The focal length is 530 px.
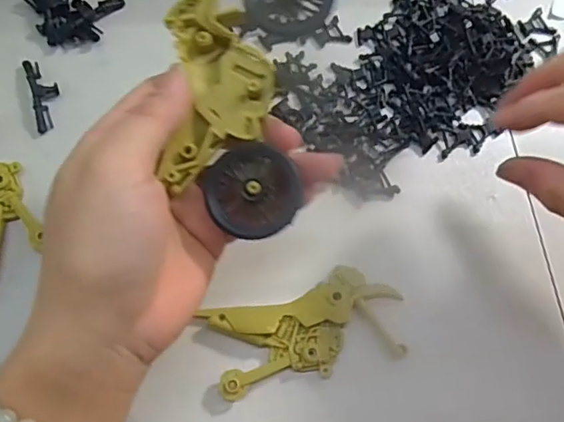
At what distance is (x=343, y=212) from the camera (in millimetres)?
295

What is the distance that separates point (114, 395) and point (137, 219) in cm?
6.6

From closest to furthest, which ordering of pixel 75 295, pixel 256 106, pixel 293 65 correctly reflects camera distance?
1. pixel 75 295
2. pixel 256 106
3. pixel 293 65

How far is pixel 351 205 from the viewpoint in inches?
11.67

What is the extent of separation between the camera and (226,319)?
0.265 meters

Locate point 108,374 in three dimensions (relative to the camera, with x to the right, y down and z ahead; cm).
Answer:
(-6.0, 5.7, 18.3)

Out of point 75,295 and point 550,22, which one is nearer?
point 75,295

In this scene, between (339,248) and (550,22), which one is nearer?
(339,248)

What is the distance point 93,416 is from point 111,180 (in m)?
0.084

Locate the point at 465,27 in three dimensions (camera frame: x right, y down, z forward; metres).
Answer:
(0.113, -0.113, 0.326)

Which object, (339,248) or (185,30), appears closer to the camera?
(185,30)

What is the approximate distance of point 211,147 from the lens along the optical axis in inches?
8.40

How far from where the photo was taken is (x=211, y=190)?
20.7 centimetres

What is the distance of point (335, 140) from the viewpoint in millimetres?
304

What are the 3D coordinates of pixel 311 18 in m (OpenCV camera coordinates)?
(0.012, -0.079, 0.217)

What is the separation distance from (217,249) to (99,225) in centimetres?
6.3

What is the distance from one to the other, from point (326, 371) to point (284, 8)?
6.70 inches

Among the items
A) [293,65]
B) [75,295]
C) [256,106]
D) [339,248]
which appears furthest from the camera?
[293,65]

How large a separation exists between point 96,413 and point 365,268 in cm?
15.2

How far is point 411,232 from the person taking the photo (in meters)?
0.285

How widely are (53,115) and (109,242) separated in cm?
17.1

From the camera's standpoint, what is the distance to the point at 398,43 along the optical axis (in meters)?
0.326

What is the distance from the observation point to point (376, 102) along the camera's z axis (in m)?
0.315
